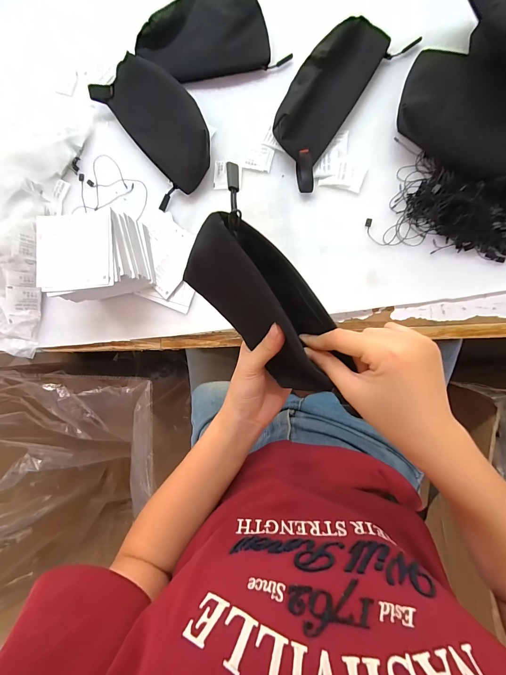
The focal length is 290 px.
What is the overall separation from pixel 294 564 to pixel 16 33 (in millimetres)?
1011

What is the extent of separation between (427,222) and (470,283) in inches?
3.73

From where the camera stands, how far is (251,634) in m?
0.18

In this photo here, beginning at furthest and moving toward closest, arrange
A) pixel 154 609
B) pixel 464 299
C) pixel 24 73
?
pixel 24 73 > pixel 464 299 > pixel 154 609

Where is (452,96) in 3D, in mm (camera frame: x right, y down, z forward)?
(228, -276, 337)

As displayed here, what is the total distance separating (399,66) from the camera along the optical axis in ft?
1.28

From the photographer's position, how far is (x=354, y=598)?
7.86 inches

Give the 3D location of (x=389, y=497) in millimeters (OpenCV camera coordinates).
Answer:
(148, 173, 318)

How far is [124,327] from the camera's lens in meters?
0.44

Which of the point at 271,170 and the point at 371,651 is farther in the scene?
the point at 271,170

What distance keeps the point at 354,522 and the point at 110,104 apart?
24.54 inches

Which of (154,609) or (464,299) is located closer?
(154,609)

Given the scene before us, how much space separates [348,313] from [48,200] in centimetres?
49.0

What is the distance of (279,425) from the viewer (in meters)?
0.39

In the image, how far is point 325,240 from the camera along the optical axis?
1.306ft

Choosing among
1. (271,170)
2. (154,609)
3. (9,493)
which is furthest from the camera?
(9,493)

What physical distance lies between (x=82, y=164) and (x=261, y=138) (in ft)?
0.94

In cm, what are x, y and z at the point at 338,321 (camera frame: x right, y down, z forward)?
(11.6, -2.2, 39.6)

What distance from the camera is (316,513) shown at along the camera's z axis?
0.900 feet

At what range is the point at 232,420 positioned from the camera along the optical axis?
0.30 m

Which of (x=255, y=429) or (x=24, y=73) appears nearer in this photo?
(x=255, y=429)

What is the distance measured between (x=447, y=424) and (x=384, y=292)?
20.8 cm

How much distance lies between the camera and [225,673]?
0.16 metres
